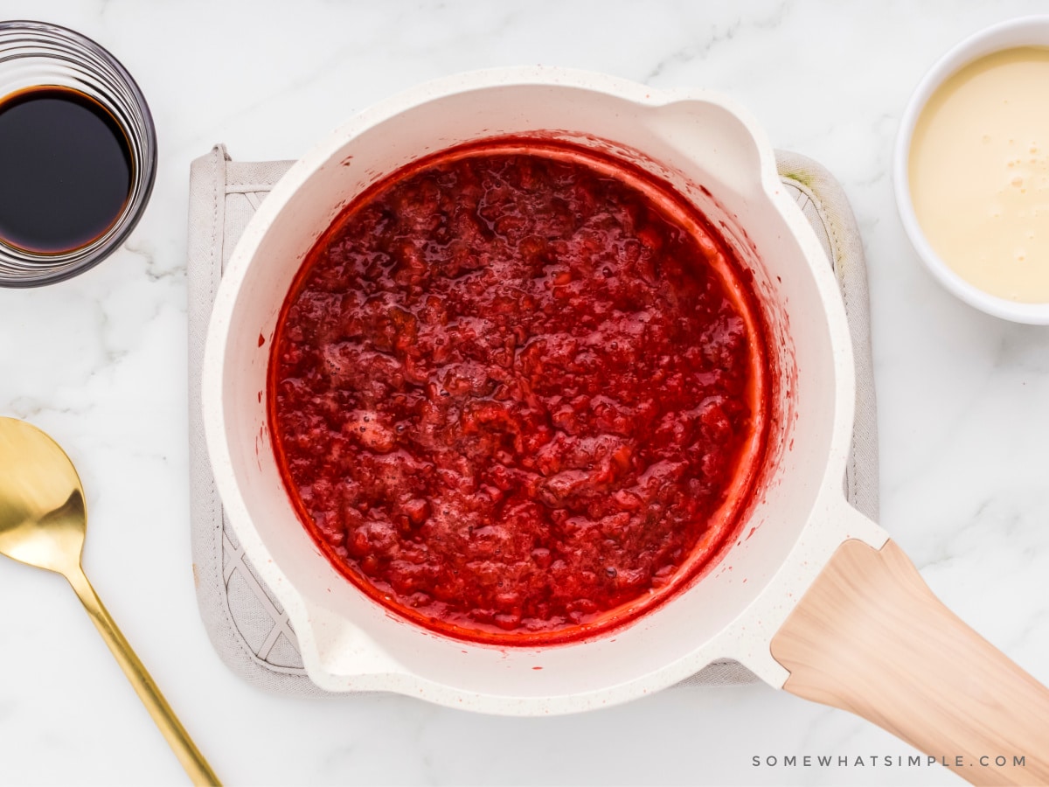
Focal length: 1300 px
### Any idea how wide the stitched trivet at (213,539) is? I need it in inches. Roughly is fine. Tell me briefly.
Measured across, the stitched trivet at (213,539) comes to 8 inches.

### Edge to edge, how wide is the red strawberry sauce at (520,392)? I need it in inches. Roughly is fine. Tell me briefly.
Width-wise, the red strawberry sauce at (520,392) comes in at 5 inches.

